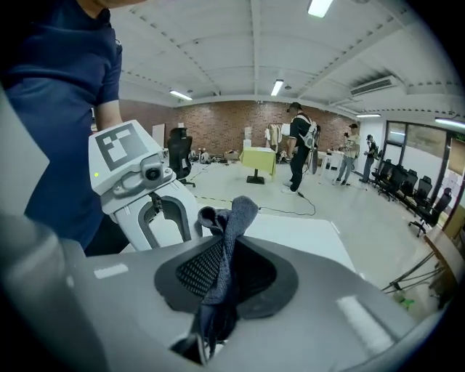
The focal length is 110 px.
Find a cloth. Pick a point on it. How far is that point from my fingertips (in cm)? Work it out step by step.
Where the fingertips would meet: at (223, 235), depth ~ 10.7 cm
Cloth: at (257, 158), depth ~ 200.3 cm
Forward = object depth - fingertip depth = 200.3 - 10.7 = 189.6 cm
Right of the fingertips ~ 50.7 cm
Down from the fingertips ~ -52.5 cm
Distance = sqrt(forward**2 + right**2 + down**2) = sqrt(189.6**2 + 50.7**2 + (-52.5)**2) = 203.2 cm
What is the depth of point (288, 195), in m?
1.928
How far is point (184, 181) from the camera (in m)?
2.379
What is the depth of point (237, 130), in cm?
426.1
